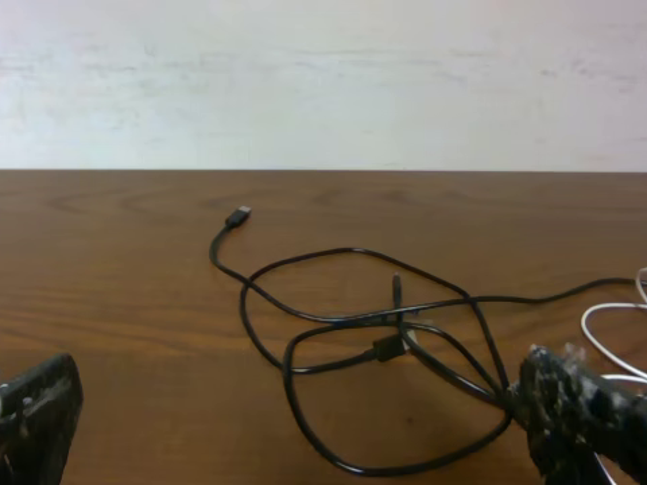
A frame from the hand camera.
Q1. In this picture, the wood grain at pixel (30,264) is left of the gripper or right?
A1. left

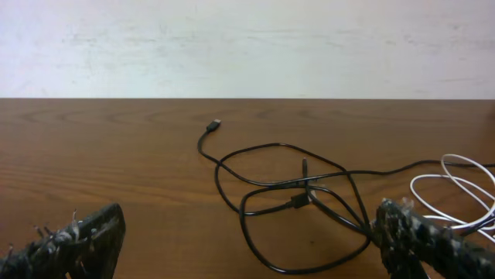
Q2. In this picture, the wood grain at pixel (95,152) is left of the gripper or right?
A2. left

